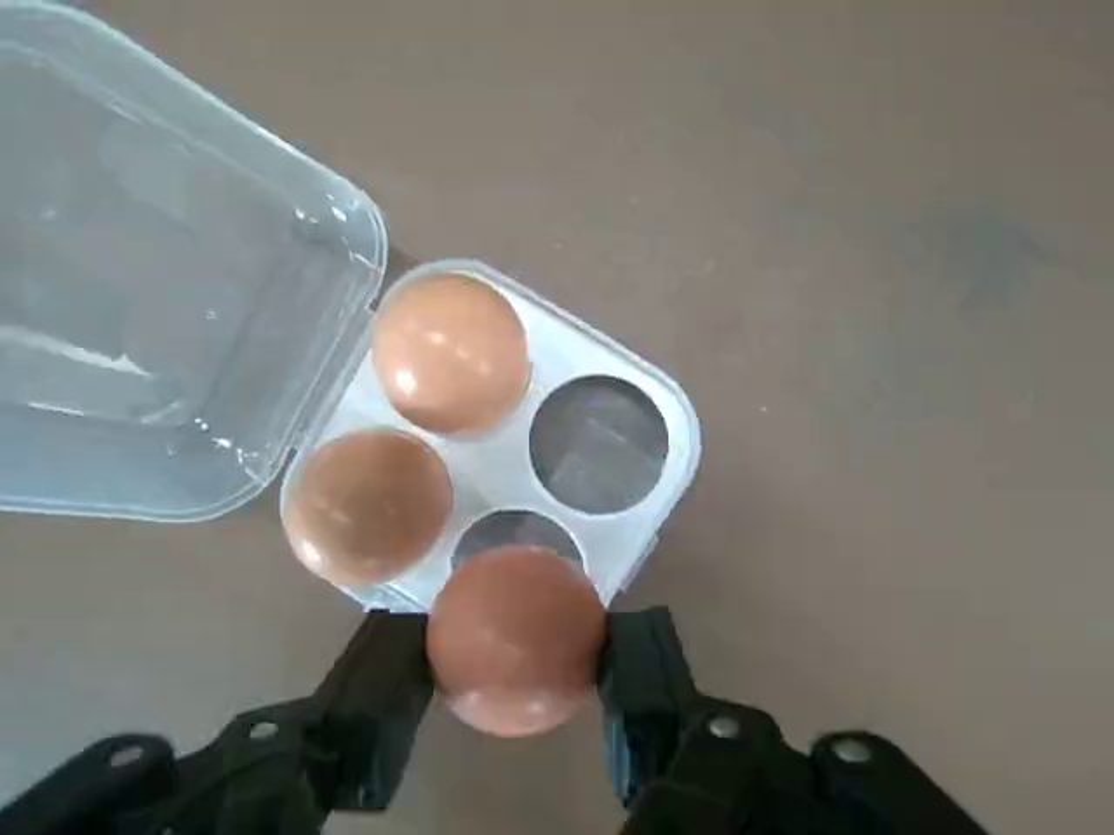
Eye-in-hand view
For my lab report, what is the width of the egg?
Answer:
3.3 centimetres.
